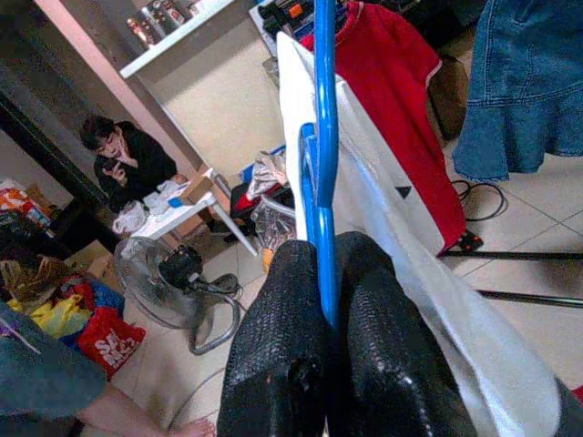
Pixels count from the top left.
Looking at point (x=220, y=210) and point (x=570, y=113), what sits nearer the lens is point (x=570, y=113).
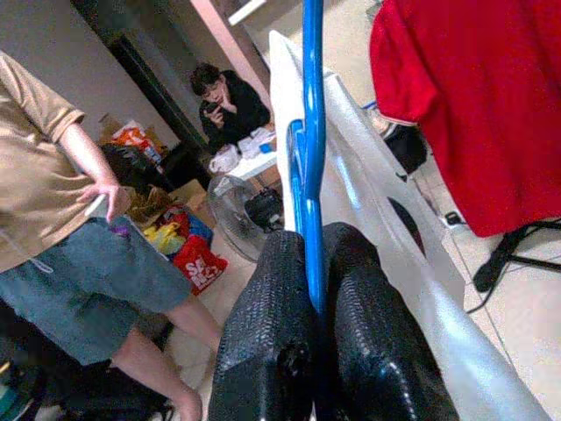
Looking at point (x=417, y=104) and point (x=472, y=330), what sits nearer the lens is point (x=472, y=330).
